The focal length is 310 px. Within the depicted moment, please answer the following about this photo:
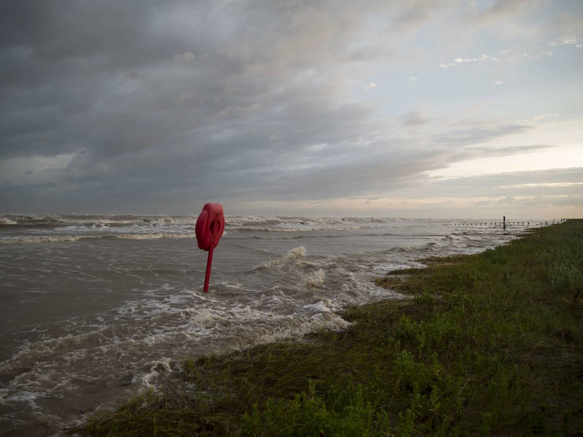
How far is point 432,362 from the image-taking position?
3.88 metres

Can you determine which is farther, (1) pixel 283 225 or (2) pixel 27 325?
(1) pixel 283 225

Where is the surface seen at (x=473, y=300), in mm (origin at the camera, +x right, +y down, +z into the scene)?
(3662, 1662, 6488)

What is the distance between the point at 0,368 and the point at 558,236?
24.5 metres

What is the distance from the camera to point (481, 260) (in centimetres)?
1232

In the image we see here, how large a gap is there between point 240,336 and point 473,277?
22.4ft

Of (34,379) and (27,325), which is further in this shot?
(27,325)

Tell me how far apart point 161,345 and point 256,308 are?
2563 mm

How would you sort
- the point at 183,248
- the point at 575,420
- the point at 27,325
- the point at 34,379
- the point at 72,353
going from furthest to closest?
1. the point at 183,248
2. the point at 27,325
3. the point at 72,353
4. the point at 34,379
5. the point at 575,420

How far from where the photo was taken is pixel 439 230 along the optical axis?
46671 mm

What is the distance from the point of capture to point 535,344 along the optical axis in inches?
171

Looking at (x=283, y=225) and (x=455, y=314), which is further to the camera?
(x=283, y=225)

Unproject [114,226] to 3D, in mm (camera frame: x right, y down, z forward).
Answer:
(-20721, 1020, 36118)

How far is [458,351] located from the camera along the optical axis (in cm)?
419

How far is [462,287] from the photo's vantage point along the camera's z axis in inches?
313

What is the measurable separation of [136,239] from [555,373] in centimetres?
2526

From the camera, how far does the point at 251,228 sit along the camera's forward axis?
43361 mm

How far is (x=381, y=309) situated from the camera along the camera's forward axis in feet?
21.4

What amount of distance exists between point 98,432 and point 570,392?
4.57m

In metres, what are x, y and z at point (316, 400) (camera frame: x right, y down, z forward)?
(0.23, 1.67, 2.89)

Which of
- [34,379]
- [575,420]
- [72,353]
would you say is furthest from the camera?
[72,353]

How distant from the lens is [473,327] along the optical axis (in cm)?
487

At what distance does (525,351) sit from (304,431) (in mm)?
3456
